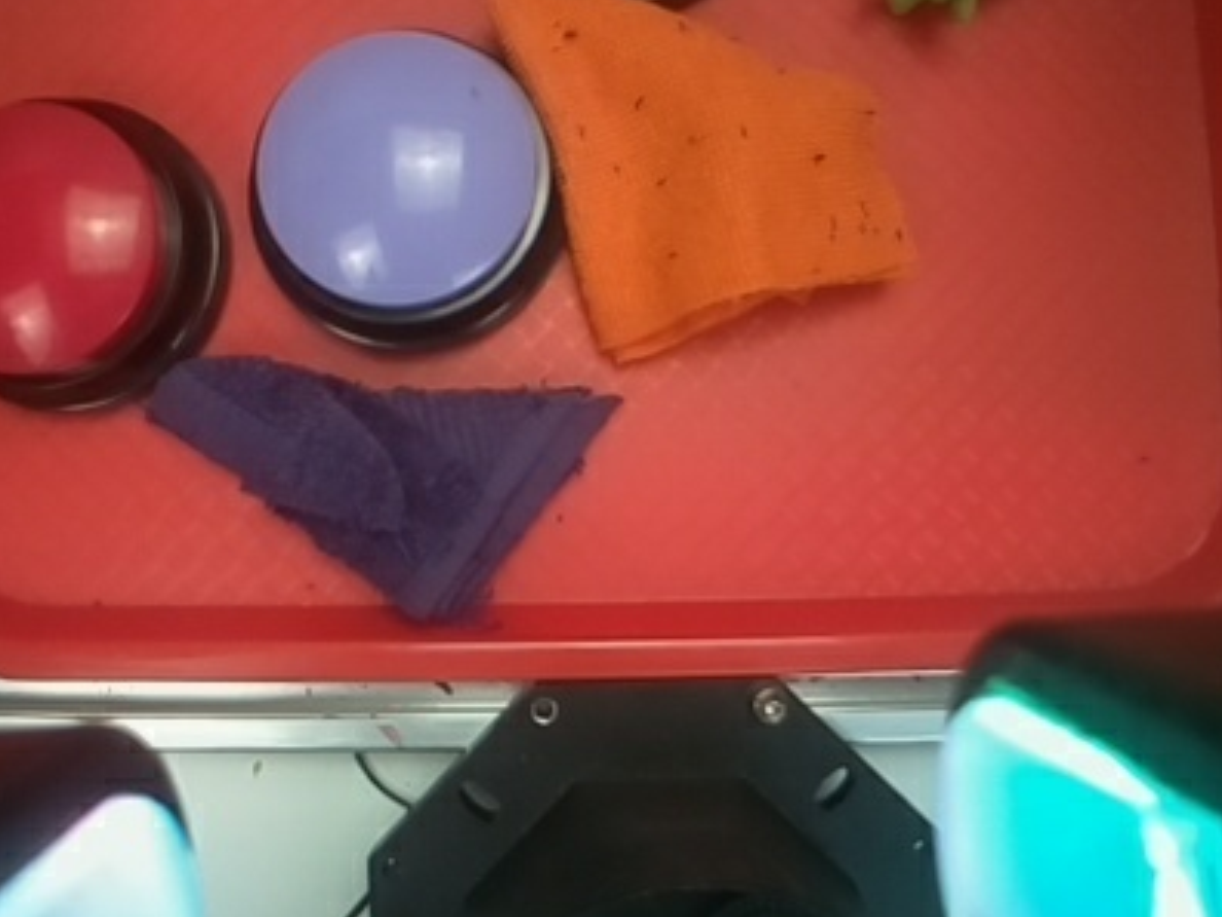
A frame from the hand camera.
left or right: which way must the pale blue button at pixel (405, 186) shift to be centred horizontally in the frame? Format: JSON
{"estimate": "right"}

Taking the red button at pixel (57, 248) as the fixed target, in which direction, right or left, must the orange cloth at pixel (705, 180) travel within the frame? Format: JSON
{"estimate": "left"}

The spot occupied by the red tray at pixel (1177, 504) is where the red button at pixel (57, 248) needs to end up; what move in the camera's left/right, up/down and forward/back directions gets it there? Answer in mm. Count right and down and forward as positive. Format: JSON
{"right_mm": 312, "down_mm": 69, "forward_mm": 39}

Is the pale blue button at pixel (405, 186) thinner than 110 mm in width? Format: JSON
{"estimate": true}

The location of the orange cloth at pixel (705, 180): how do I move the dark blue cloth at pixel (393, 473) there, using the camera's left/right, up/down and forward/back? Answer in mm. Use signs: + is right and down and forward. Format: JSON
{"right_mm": 83, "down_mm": -76, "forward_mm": -15}

